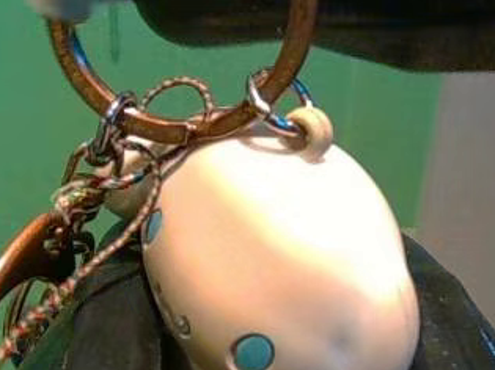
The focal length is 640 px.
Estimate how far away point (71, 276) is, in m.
0.080
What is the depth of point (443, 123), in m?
0.452
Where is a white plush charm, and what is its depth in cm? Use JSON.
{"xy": [274, 257], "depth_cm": 6.7}
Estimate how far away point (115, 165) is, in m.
0.079
